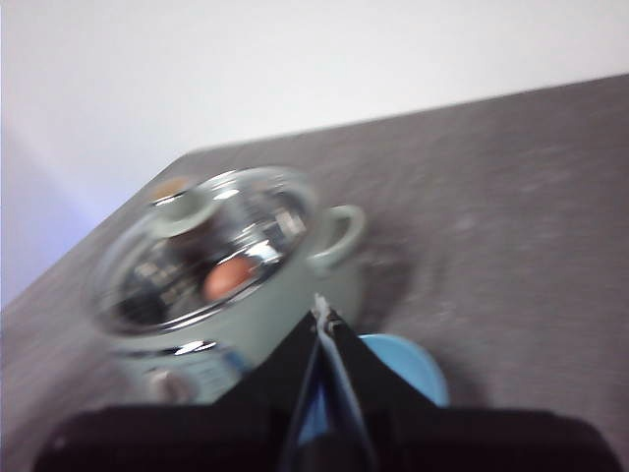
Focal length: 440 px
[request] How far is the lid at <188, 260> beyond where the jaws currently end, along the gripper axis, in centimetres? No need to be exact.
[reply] 35 centimetres.
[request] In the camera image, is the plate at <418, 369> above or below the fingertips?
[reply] Below.
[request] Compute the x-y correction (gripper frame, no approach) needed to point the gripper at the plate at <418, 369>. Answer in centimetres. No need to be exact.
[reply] Right 7 centimetres, down 14 centimetres.
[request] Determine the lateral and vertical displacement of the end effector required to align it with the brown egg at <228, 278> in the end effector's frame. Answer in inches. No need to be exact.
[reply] Left 4 inches, down 5 inches.
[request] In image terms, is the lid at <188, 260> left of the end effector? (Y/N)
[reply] Y.
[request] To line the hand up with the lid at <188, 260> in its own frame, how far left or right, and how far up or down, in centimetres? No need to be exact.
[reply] Left 15 centimetres, down 14 centimetres.
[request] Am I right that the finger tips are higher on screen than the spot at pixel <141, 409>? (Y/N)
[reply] Y.
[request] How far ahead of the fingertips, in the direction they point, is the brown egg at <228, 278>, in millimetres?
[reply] 286 millimetres.
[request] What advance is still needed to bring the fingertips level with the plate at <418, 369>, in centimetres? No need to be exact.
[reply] 16 centimetres.
